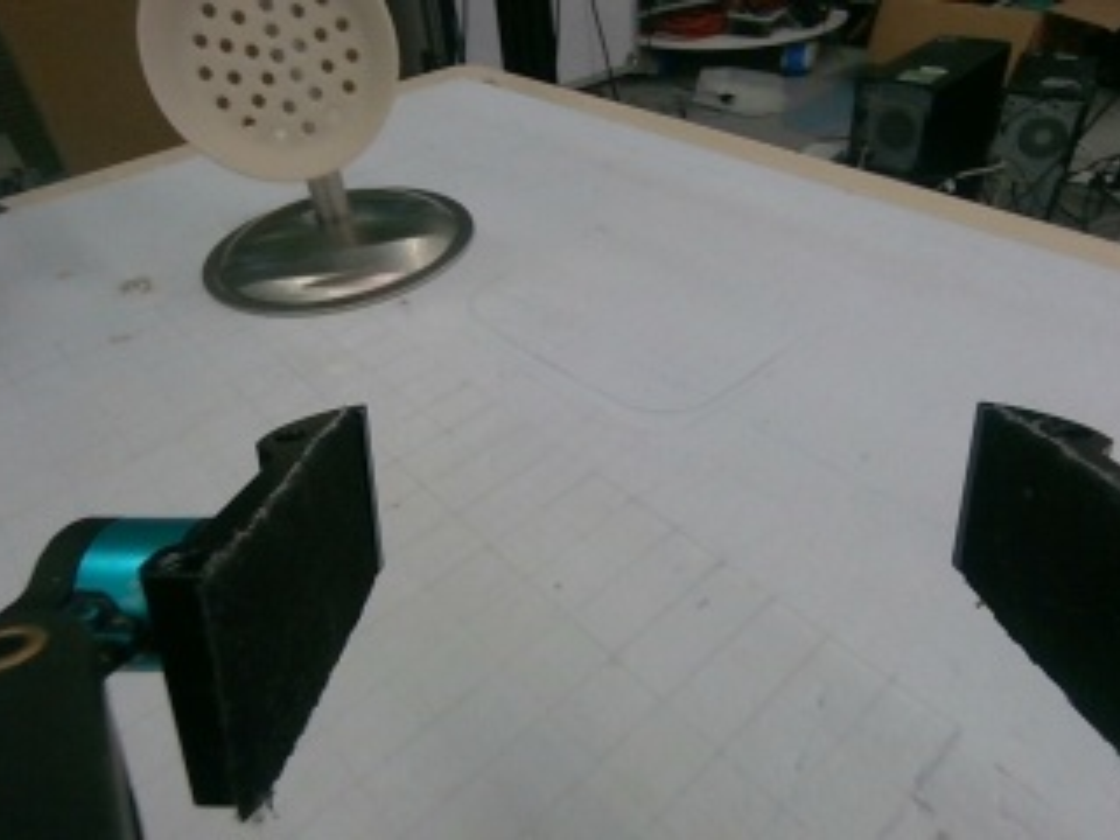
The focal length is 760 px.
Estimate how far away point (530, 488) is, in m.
0.269
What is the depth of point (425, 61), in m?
2.164
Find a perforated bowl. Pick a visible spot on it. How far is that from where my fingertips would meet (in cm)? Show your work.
Where the fingertips would meet: at (648, 463), depth ≈ 11.2 cm
Perforated bowl: at (271, 75), depth ≈ 35.0 cm
Ahead = object depth - fingertip depth = 35.0 - 11.2 = 23.8 cm
Right of the fingertips ≈ -15.5 cm
Down from the fingertips ≈ -16.5 cm
Straight-line distance = sqrt(ahead^2 + right^2 + down^2) = sqrt(23.8^2 + (-15.5)^2 + (-16.5)^2) = 32.8 cm
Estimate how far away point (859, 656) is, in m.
0.211
